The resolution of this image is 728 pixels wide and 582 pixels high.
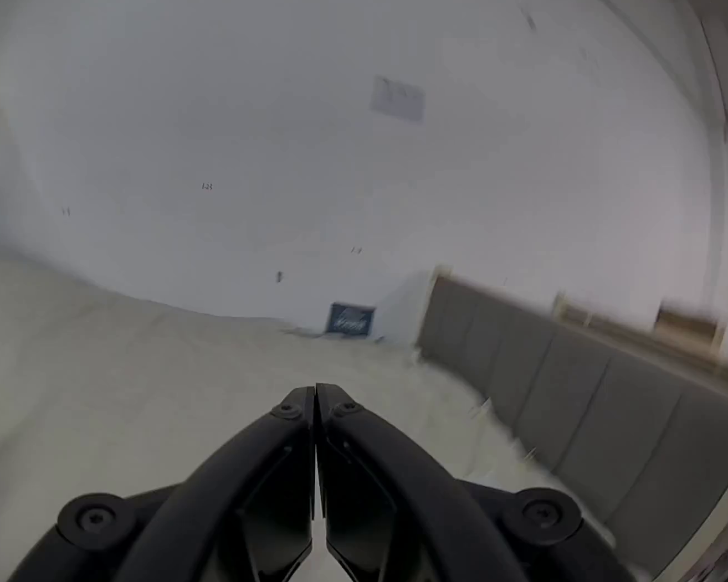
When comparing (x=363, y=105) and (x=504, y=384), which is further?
(x=363, y=105)

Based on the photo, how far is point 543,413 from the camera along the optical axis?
0.557 m

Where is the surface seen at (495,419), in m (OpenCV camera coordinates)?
(0.316, 0.309, 0.684)

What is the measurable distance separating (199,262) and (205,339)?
385mm

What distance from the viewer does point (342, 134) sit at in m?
1.089

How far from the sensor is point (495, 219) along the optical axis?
132.1 centimetres

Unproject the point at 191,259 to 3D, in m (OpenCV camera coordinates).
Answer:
(-0.642, -0.105, 1.052)

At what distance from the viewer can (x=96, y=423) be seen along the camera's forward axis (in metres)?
0.356

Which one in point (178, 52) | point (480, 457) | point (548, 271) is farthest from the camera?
point (548, 271)

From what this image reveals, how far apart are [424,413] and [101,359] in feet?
2.433

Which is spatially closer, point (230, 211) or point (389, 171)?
point (230, 211)

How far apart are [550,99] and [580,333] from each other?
141.1 cm

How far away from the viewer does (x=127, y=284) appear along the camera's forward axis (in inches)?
39.38

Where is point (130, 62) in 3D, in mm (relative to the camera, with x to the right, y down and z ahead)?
(-934, -917, 796)

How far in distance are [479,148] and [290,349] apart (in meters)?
1.124

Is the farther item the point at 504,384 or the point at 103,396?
the point at 504,384

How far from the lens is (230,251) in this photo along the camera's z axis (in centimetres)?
108.3

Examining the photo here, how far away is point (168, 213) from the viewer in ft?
3.260

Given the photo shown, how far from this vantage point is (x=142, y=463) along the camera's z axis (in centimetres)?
33.8

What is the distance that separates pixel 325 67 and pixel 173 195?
30.64 inches

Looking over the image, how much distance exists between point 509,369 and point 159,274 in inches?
47.05

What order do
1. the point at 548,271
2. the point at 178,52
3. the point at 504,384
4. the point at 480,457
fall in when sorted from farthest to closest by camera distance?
the point at 548,271
the point at 178,52
the point at 504,384
the point at 480,457

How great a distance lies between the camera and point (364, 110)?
42.80 inches
